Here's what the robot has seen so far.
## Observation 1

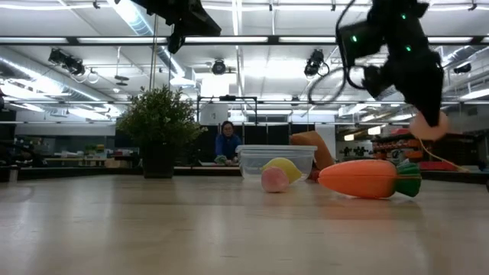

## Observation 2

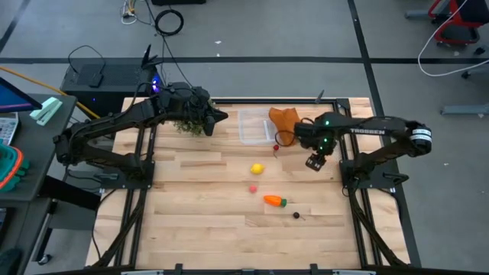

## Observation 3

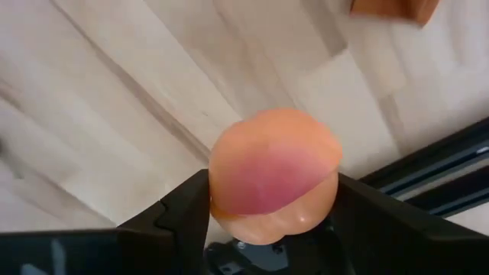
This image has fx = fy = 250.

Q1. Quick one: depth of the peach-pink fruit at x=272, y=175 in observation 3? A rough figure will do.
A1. Somewhere near 9 cm.

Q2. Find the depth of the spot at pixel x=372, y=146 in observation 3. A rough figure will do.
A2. Roughly 22 cm from the viewpoint.

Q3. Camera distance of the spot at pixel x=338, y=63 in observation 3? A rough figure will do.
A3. It's roughly 19 cm from the lens.

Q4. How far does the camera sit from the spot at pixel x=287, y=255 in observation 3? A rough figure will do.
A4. Its depth is about 25 cm.

